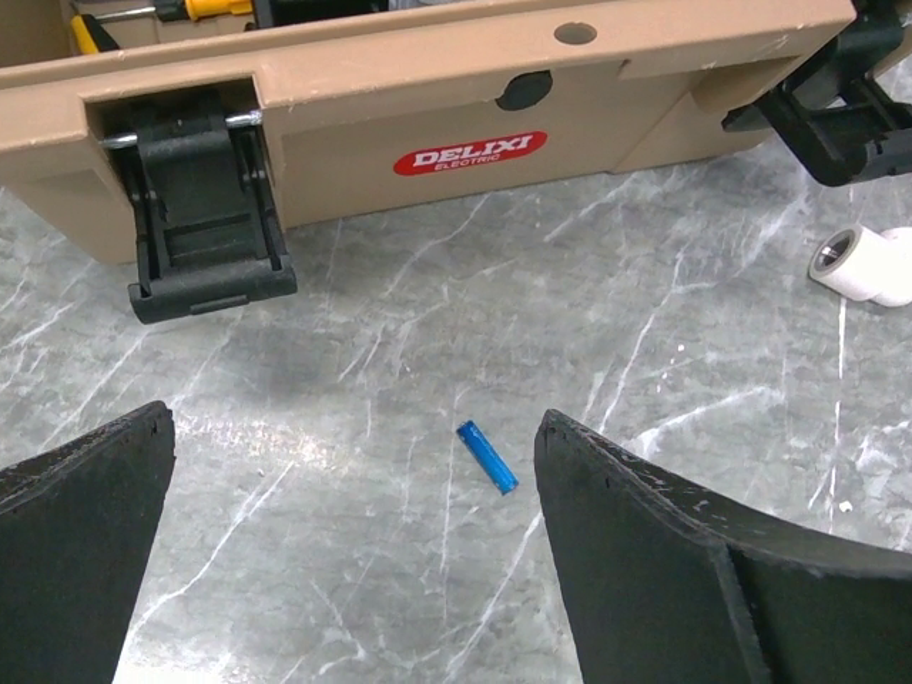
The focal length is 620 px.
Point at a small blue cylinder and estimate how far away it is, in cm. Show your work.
Location: (475, 441)
Edges: (463, 425), (512, 490)
Apparent span = √((512 - 463)² + (490 - 425)²) = 81 px
True span ≈ 4.3 cm
Depth = focal length × true span / apparent span = 620 × 4.3 / 81 = 32.9 cm
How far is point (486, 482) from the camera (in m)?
0.334
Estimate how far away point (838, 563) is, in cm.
6.2
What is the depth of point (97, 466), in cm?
10.9
